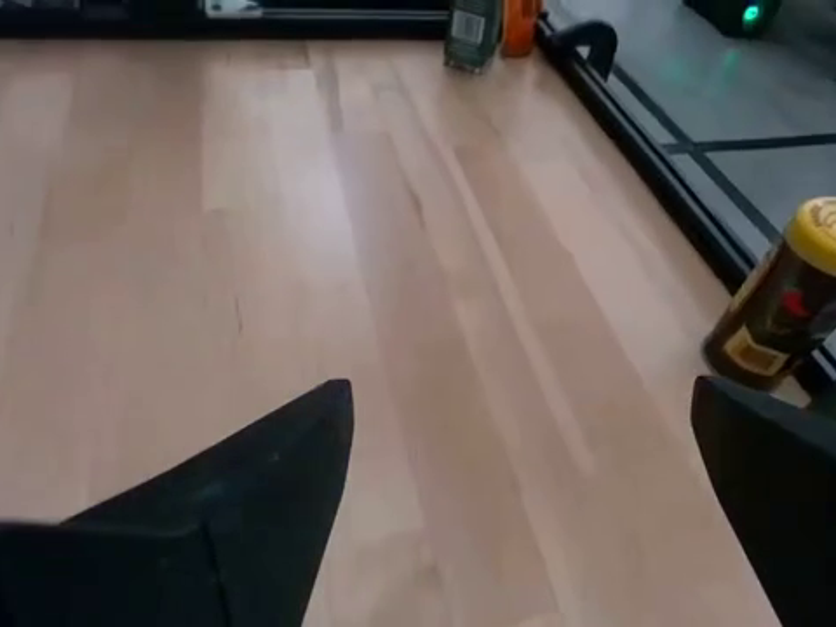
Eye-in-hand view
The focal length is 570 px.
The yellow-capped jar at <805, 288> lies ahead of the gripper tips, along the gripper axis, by 165 mm.
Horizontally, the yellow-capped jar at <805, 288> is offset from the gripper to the right.
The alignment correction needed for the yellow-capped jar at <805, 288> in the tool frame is 157 mm to the right and 30 mm down.
